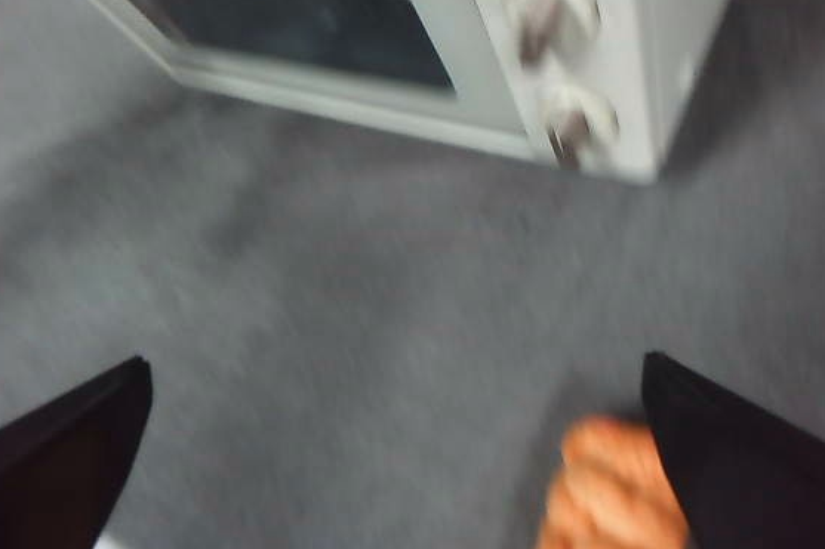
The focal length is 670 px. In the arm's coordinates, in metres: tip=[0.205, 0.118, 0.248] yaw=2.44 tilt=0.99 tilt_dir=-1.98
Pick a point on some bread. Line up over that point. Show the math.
Bread: pixel (615, 505)
Where the gripper would land: (583, 518)
Offset right in the picture ~ 0.013 m
Offset up in the picture ~ 0.005 m
Picture right, in the arm's axes = (cos(yaw), sin(yaw)) = (cos(2.44), sin(2.44)) = (-0.764, 0.645)
Picture up, in the arm's axes = (-sin(yaw), cos(yaw)) = (-0.645, -0.764)
Move = offset right * picture right + offset up * picture up = 0.013 * (-0.764, 0.645) + 0.005 * (-0.645, -0.764) = (-0.013, 0.005) m
Goal = tip + move = (0.205, 0.118) + (-0.013, 0.005) = (0.192, 0.123) m
Length of the move = sqrt((-0.013)**2 + 0.005**2) = 0.014 m
Lined up to begin with (within 0.02 m)? 0.014 < 0.02, so yes
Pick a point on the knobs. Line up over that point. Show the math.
Knobs: pixel (556, 11)
Where the gripper would land: (583, 518)
Offset right in the picture ~ 0.033 m (measured parallel to the ground, though from here the point appears left of the landing spot)
Offset up in the picture ~ 0.151 m
Picture right, in the arm's axes = (cos(yaw), sin(yaw)) = (cos(2.44), sin(2.44)) = (-0.764, 0.645)
Picture up, in the arm's axes = (-sin(yaw), cos(yaw)) = (-0.645, -0.764)
Move = offset right * picture right + offset up * picture up = 0.033 * (-0.764, 0.645) + 0.151 * (-0.645, -0.764) = (-0.123, -0.094) m
Goal = tip + move = (0.205, 0.118) + (-0.123, -0.094) = (0.082, 0.024) m
Length of the move = sqrt((-0.123)**2 + (-0.094)**2) = 0.155 m
Lined up to begin with (within 0.02 m)? 0.155 >= 0.02, so no
